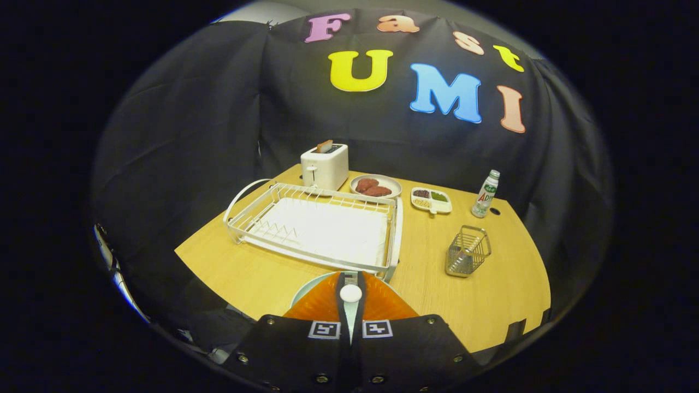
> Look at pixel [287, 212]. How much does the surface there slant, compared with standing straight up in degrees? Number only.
83
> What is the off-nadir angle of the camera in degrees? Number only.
60
